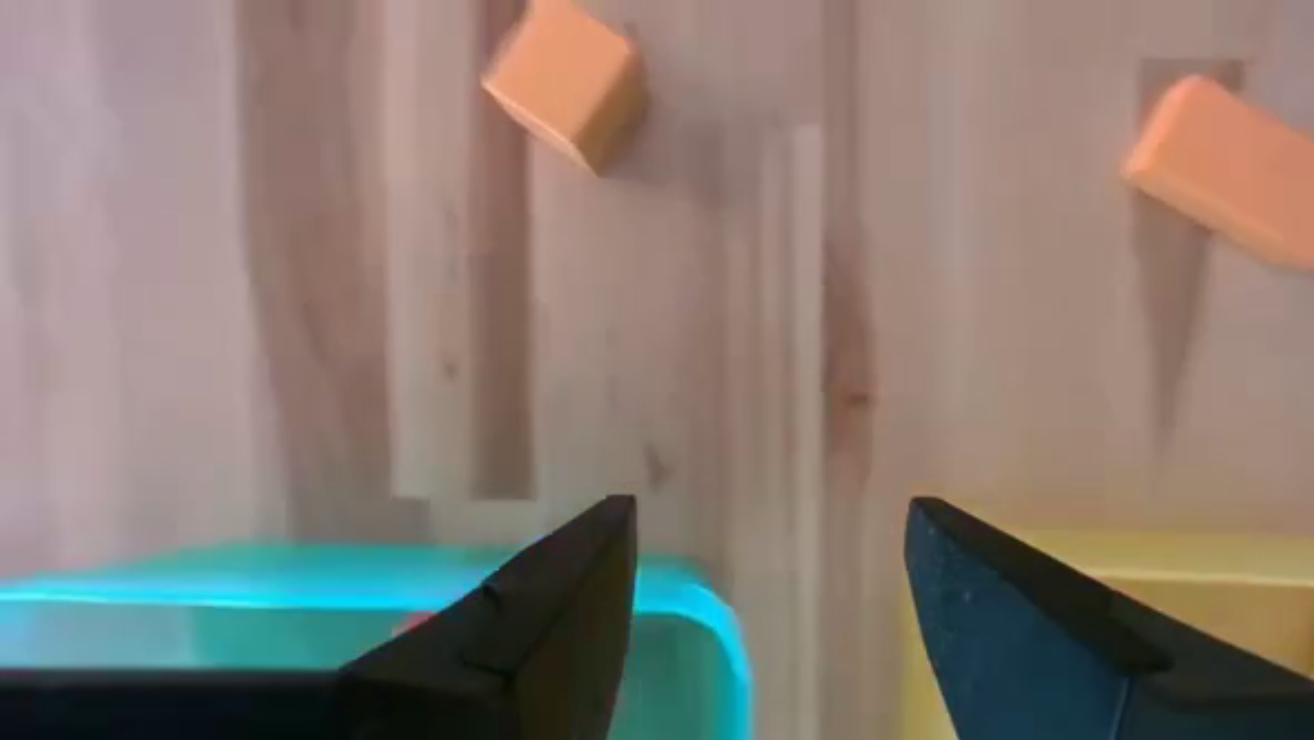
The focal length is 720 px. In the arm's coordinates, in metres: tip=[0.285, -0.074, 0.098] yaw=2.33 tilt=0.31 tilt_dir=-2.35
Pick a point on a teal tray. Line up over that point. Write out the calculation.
Teal tray: pixel (72, 625)
Where the gripper would land: (756, 454)
Offset right in the picture ~ -0.217 m
Offset up in the picture ~ -0.053 m
Picture right, in the arm's axes = (cos(yaw), sin(yaw)) = (cos(2.33), sin(2.33)) = (-0.688, 0.725)
Picture up, in the arm's axes = (-sin(yaw), cos(yaw)) = (-0.725, -0.688)
Move = offset right * picture right + offset up * picture up = -0.217 * (-0.688, 0.725) + (-0.053) * (-0.725, -0.688) = (0.188, -0.121) m
New position = tip + move = (0.285, -0.074) + (0.188, -0.121) = (0.473, -0.195) m
Distance to move = sqrt(0.188**2 + (-0.121)**2) = 0.224 m
Lined up to begin with (within 0.02 m)? 0.224 >= 0.02, so no
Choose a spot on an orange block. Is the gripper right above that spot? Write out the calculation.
Orange block: pixel (1239, 170)
Where the gripper would land: (756, 454)
Offset right in the picture ~ 0.138 m
Offset up in the picture ~ 0.083 m
Picture right, in the arm's axes = (cos(yaw), sin(yaw)) = (cos(2.33), sin(2.33)) = (-0.688, 0.725)
Picture up, in the arm's axes = (-sin(yaw), cos(yaw)) = (-0.725, -0.688)
Move = offset right * picture right + offset up * picture up = 0.138 * (-0.688, 0.725) + 0.083 * (-0.725, -0.688) = (-0.155, 0.043) m
New position = tip + move = (0.285, -0.074) + (-0.155, 0.043) = (0.130, -0.031) m
Distance to move = sqrt((-0.155)**2 + 0.043**2) = 0.161 m
Lined up (within 0.02 m)? 0.161 >= 0.02, so no
